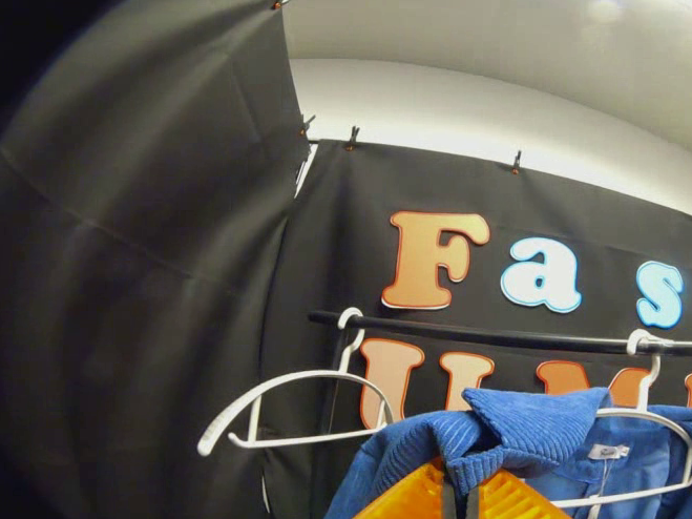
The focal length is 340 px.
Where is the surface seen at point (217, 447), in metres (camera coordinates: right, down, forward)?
(-0.349, 0.462, 0.638)

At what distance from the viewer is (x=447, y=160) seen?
3.307ft

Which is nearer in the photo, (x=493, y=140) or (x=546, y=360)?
(x=546, y=360)

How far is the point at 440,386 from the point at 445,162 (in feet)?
2.500

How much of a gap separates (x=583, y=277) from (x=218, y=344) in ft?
3.081

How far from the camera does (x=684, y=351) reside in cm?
17.6

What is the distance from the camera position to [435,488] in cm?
9.2

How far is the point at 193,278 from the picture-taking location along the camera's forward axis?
0.631m

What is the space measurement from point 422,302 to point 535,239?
1.226 ft

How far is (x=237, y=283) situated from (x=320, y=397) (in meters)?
0.390

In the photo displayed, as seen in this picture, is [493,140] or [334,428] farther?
[493,140]

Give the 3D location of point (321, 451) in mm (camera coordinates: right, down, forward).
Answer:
(-108, 557, 762)

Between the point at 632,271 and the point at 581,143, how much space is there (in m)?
1.302

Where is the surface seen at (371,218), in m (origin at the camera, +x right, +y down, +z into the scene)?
(0.068, -0.134, 0.957)

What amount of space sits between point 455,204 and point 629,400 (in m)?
0.792

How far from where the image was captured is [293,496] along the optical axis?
73.2 cm

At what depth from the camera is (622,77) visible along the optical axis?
136.9 cm

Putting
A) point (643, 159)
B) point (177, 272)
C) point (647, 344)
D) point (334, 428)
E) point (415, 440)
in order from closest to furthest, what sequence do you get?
point (415, 440), point (647, 344), point (177, 272), point (334, 428), point (643, 159)

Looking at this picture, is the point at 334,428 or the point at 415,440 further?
the point at 334,428

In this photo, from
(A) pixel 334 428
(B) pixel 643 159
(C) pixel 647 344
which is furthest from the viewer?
(B) pixel 643 159

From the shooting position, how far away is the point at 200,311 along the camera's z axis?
645 mm

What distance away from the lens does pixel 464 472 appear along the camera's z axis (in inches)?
3.73

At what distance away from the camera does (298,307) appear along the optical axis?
876mm
